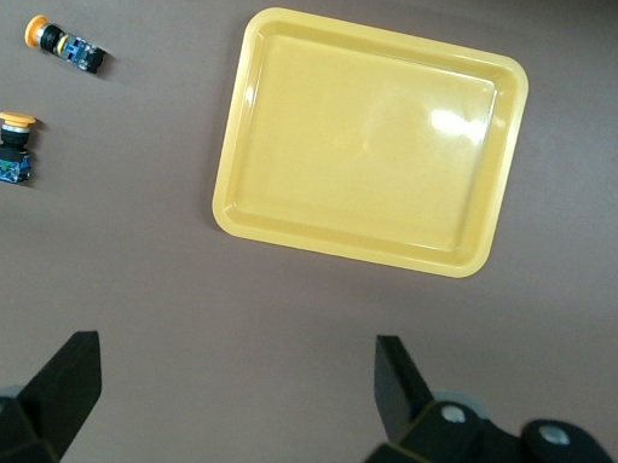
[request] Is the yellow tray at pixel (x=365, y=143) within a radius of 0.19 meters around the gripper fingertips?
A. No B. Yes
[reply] A.
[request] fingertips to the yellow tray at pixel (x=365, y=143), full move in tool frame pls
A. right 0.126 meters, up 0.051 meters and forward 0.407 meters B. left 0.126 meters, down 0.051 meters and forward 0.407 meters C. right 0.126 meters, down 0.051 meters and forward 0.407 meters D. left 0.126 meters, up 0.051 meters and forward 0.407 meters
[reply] A.
